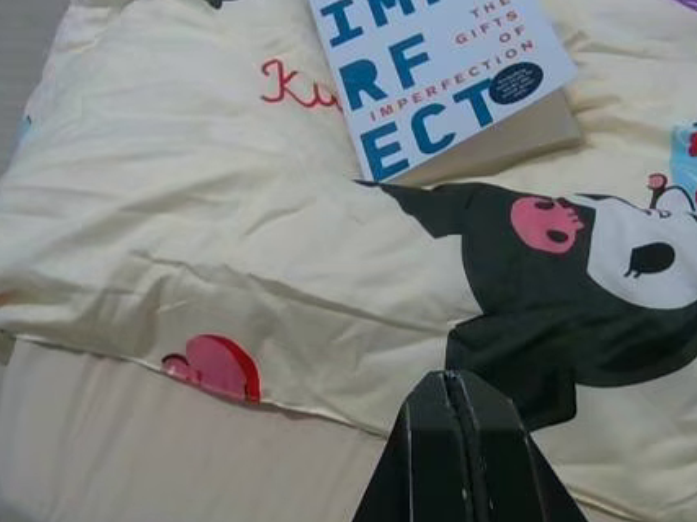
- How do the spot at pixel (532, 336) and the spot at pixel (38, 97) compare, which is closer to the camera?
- The spot at pixel (532, 336)
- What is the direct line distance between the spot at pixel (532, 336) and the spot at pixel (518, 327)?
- Approximately 0.009 metres
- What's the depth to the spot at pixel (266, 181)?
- Approximately 0.386 metres
